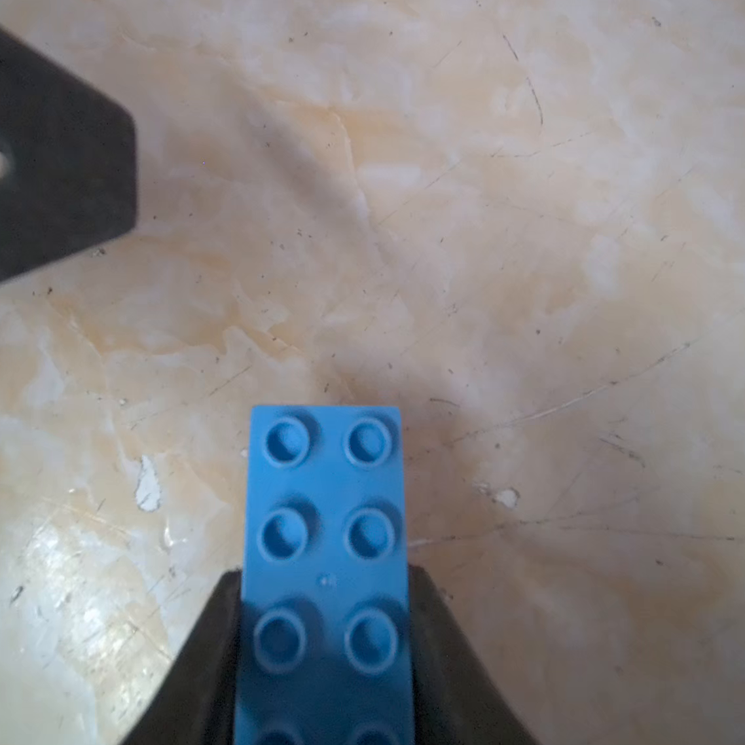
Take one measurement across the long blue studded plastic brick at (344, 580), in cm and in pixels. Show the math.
True size ~ 3.0 cm
Endpoints: (242, 580), (406, 580)
Size in pixels = 406 - 242 = 164 px
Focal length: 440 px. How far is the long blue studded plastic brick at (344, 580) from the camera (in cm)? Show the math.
Depth = focal length * true size / size in pixels = 440 * 3.0 / 164 = 8.0 cm
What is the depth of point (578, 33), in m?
0.202
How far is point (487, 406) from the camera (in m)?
0.154
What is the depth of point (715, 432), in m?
0.153
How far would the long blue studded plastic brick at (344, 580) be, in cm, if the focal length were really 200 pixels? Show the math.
Depth = focal length * true size / size in pixels = 200 * 3.0 / 164 = 3.7 cm
